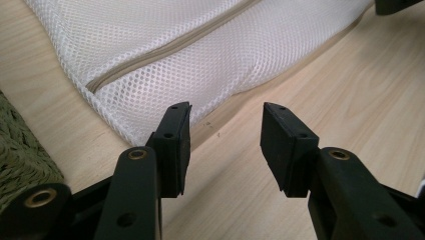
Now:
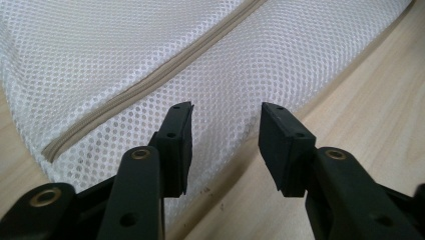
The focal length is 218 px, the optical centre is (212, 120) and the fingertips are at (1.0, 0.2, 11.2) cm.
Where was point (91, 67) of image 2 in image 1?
[123, 33]
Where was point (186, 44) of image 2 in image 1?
[197, 26]
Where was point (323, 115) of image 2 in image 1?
[293, 84]
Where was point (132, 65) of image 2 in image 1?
[156, 34]
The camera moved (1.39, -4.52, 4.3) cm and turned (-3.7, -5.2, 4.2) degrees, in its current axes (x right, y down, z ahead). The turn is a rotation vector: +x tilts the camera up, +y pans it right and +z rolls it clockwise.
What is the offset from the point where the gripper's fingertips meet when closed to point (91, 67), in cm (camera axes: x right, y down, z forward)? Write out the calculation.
Match in image 1: (123, 33)
Lens distortion: small
With the camera's turn undone = (123, 33) rotated by (3.7, 5.2, -4.2) degrees = (137, 26)
Shift in x = 137 - 91 = 46 px
Pixels from centre = 137 - 212 = -75 px
Depth = (focal length * move right - pixels from centre * move ahead) / shift = (218 * 1.39 - (-75) * 4.3) / 46 = (303.02 - (-322.5)) / 46 = 625.52 / 46 = 13.6 cm
Right of the camera = (x - centre x) * depth / focal length = (91 - 212) * 13.6 / 218 = -7.5 cm
Down from the camera = (y - centre y) * depth / focal length = (67 - 120) * 13.6 / 218 = -3.3 cm
Offset = (right, down, depth) - fingertips = (-7.5, -3.3, 13.6) - (1.0, 0.2, 11.2) = (-8.5, -3.5, 2.4) cm
Between the fingers? no
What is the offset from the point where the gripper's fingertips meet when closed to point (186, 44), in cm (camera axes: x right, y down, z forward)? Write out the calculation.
Match in image 1: (197, 26)
Lens distortion: small
With the camera's turn undone = (197, 26) rotated by (3.7, 5.2, -4.2) degrees = (209, 10)
Shift in y = 10 - 44 = -34 px
Pixels from centre = 10 - 120 = -110 px
Depth = (focal length * move down - pixels from centre * move ahead) / shift = (218 * (-4.52) - (-110) * 4.3) / (-34) = (-985.36 - (-473)) / (-34) = -512.36 / (-34) = 15.1 cm
Right of the camera = (x - centre x) * depth / focal length = (186 - 212) * 15.1 / 218 = -1.8 cm
Down from the camera = (y - centre y) * depth / focal length = (44 - 120) * 15.1 / 218 = -5.3 cm
Offset = (right, down, depth) - fingertips = (-1.8, -5.3, 15.1) - (1.0, 0.2, 11.2) = (-2.8, -5.5, 3.9) cm
Between the fingers? no
